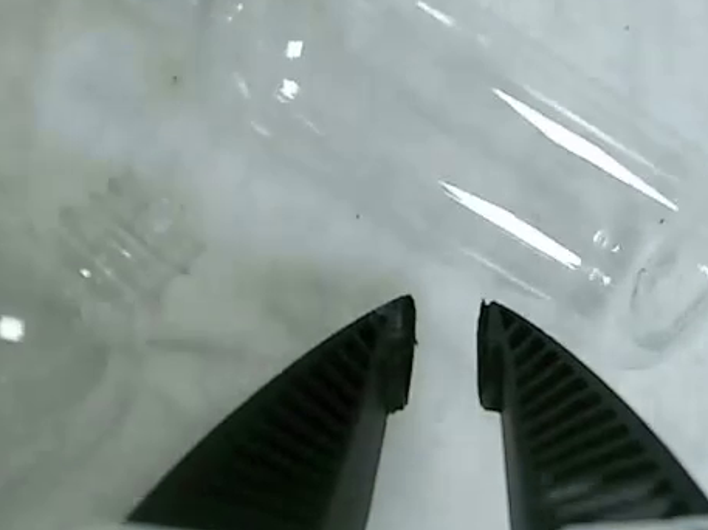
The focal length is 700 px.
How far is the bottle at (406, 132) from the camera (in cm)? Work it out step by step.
Physical size ≈ 5.3 cm
Edge pixels: (360, 209), (482, 11)
Apparent size = sqrt((482 - 360)^2 + (209 - 11)^2) = 233 px
Distance from the camera = focal length * physical size / apparent size = 700 * 5.3 / 233 = 15.9 cm
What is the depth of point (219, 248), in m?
0.14
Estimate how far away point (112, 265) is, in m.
0.14
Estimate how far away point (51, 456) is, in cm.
13.5
